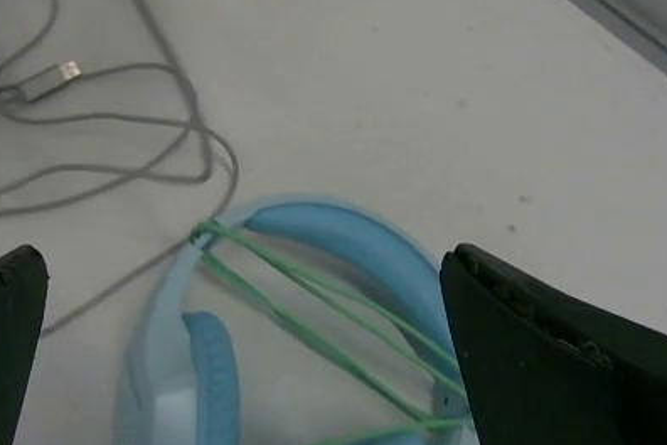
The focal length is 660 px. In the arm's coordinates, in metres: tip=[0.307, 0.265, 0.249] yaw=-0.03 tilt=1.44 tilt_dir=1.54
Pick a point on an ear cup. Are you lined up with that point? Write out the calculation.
Ear cup: at (213, 348)
Going straight down, the gripper lands at: (241, 435)
Error right in the picture ≈ -0.014 m
Error up in the picture ≈ 0.040 m
Picture right, in the arm's axes = (cos(yaw), sin(yaw)) = (cos(-0.03), sin(-0.03)) = (1.000, -0.030)
Picture up, in the arm's axes = (-sin(yaw), cos(yaw)) = (0.030, 1.000)
Move = error right × picture right + error up × picture up = -0.014 × (1.000, -0.030) + 0.040 × (0.030, 1.000) = (-0.013, 0.040) m
New position = tip + move = (0.307, 0.265) + (-0.013, 0.040) = (0.294, 0.305) m
Length of the move = √((-0.013)² + 0.040²) = 0.042 m
Lined up (within 0.02 m)? 0.042 ≥ 0.02, so no
